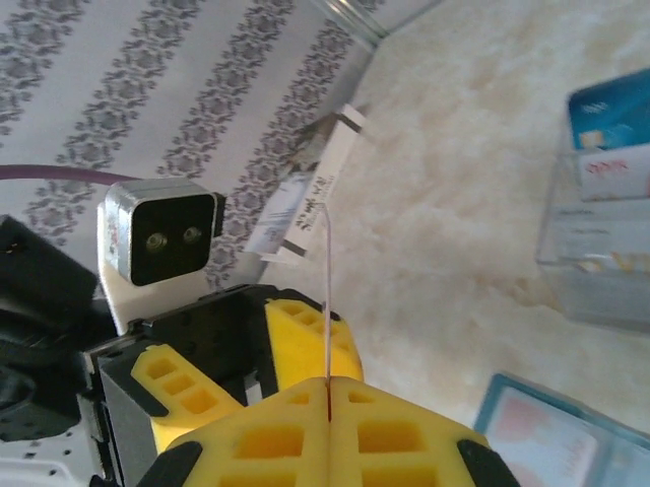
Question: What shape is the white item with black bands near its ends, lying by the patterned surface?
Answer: It is a long, narrow rectangle.

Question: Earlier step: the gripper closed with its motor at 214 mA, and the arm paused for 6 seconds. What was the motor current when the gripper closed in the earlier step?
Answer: The motor current was 214 mA.

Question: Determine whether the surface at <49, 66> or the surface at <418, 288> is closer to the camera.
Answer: the surface at <418, 288>

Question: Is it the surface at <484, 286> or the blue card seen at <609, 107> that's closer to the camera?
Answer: the blue card seen at <609, 107>

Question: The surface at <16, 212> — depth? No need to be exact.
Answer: 604 mm

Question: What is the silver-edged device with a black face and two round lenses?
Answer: It is a camera.

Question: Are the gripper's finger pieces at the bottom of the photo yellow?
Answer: Yes, the finger pieces at the bottom are yellow.

